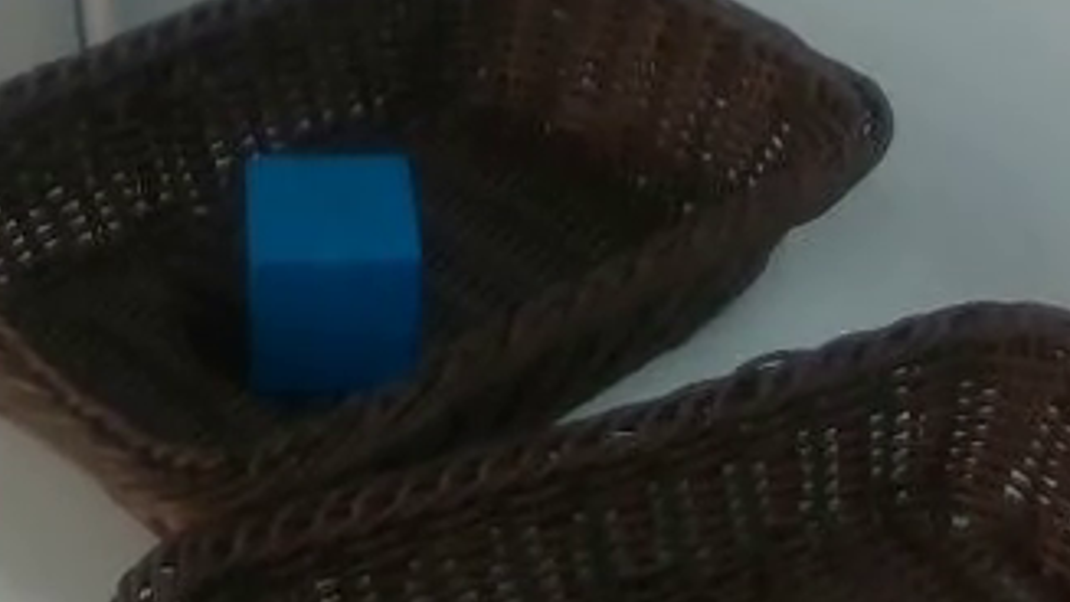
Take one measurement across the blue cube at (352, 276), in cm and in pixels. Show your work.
Real size ≈ 4.9 cm
Edges: (247, 276), (420, 276)
Apparent size = 420 − 247 = 173 px
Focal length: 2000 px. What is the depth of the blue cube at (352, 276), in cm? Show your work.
Distance from the camera = focal length × real size ÷ apparent size = 2000 × 4.9 ÷ 173 = 56.6 cm
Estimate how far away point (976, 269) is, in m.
0.685
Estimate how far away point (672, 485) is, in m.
0.540
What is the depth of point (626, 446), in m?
0.527
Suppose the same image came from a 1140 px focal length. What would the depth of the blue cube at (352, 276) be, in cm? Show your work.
Distance from the camera = focal length × real size ÷ apparent size = 1140 × 4.9 ÷ 173 = 32.3 cm
